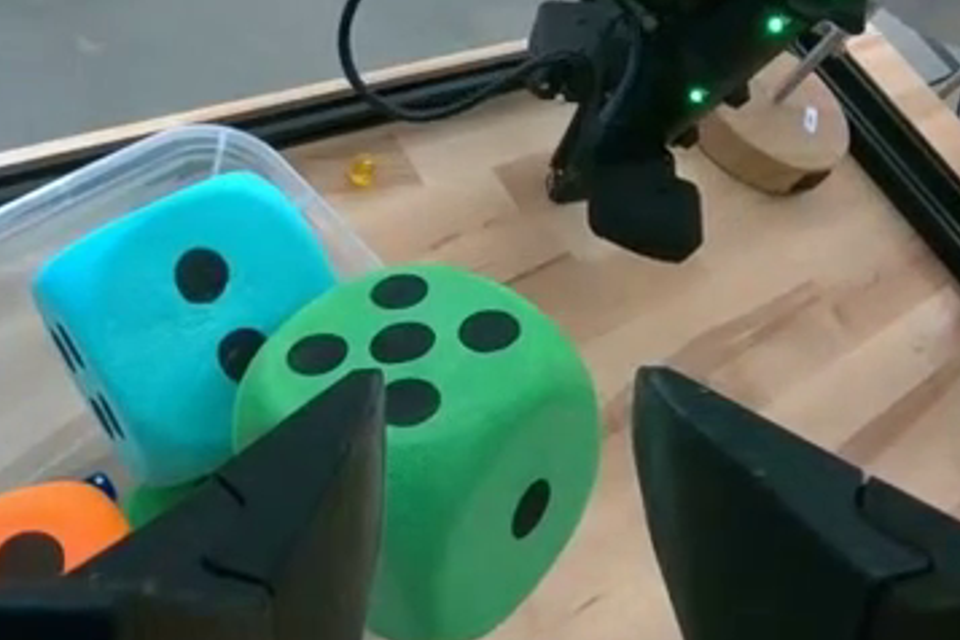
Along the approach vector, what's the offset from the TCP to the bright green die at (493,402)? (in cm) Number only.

9.2

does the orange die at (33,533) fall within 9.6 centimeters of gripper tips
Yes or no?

no

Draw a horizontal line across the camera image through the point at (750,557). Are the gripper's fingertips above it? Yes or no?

yes

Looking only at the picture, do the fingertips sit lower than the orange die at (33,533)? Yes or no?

no

